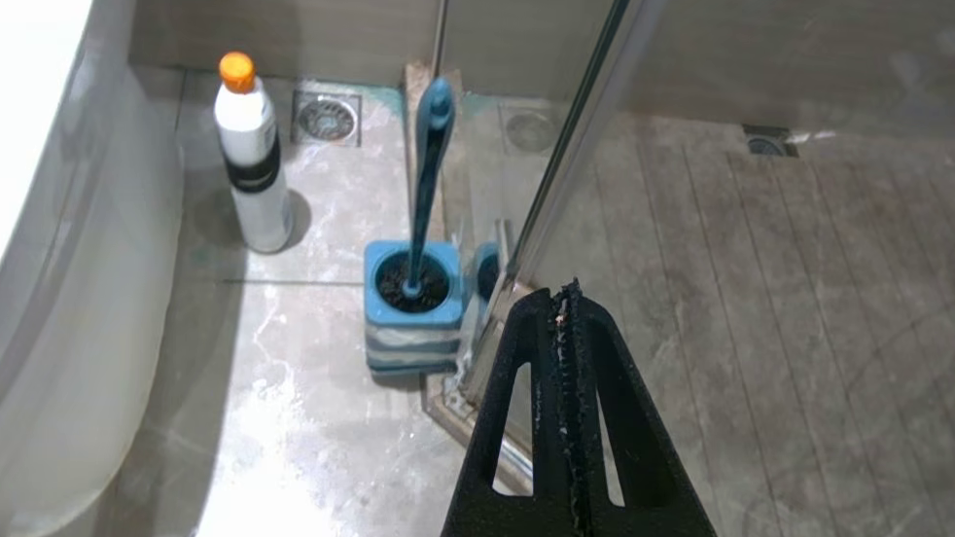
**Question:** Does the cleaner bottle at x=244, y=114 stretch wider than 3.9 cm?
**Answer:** Yes.

